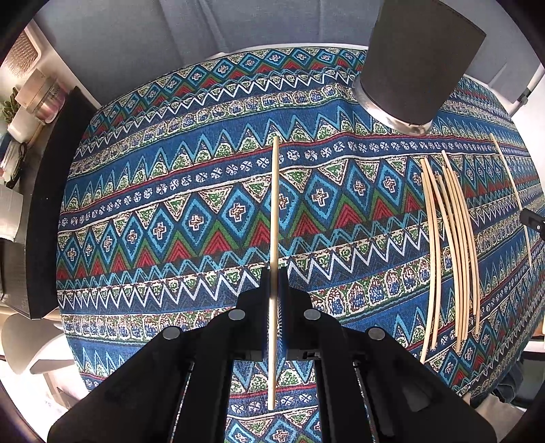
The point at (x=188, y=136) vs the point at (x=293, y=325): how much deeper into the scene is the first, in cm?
12.4
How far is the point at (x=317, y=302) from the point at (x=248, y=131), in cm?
17.1
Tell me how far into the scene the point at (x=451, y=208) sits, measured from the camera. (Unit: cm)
16.6
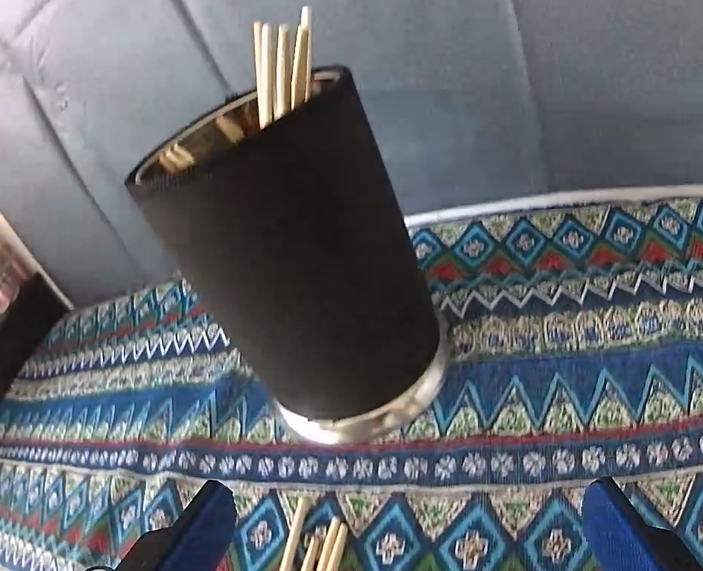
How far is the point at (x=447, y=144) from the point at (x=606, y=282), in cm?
14.7
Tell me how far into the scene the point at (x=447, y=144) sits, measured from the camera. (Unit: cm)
31.7
